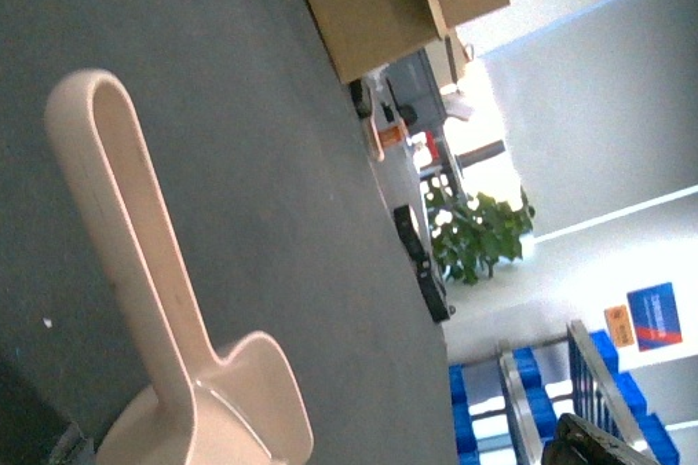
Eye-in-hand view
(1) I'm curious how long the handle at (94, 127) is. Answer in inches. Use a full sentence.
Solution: Lengthwise, the handle at (94, 127) comes in at around 4.6 inches.
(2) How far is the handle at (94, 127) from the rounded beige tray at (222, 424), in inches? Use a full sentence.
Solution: The distance of the handle at (94, 127) from the rounded beige tray at (222, 424) is about 8.9 inches.
